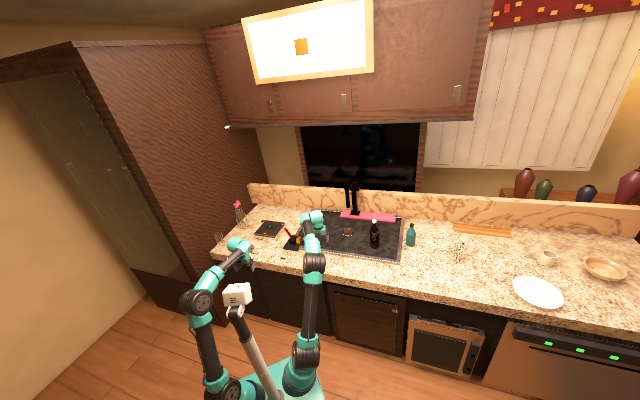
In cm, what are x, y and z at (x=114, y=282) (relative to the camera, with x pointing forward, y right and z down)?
(278.9, -230.7, 92.6)

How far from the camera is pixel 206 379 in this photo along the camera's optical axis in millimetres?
1133

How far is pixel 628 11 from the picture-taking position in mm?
1941

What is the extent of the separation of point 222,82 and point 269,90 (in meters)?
0.454

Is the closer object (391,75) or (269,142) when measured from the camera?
(391,75)

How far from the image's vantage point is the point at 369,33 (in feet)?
5.214

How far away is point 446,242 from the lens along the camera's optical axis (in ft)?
6.428

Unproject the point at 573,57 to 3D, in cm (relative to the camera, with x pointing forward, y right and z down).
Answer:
(217.2, 221.6, -124.6)

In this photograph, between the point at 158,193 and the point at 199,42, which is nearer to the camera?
the point at 158,193

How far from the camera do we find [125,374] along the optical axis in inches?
91.21

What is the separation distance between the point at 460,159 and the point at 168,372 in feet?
12.231

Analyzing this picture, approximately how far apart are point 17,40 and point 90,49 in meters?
1.387

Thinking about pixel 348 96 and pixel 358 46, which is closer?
pixel 358 46

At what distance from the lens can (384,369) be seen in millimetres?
2089

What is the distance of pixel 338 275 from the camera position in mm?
1807

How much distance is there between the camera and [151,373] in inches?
90.38

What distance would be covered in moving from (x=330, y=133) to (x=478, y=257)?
1.536 metres

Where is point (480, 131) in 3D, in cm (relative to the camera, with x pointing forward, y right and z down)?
(269.9, 174.4, -74.4)

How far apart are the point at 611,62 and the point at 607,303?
6.818 feet

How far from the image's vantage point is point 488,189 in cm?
345.3

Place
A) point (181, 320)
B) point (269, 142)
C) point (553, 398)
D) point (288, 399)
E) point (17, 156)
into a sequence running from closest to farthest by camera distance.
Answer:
point (288, 399) → point (553, 398) → point (17, 156) → point (181, 320) → point (269, 142)

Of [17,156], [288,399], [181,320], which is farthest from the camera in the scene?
[181,320]

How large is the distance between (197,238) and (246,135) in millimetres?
1190
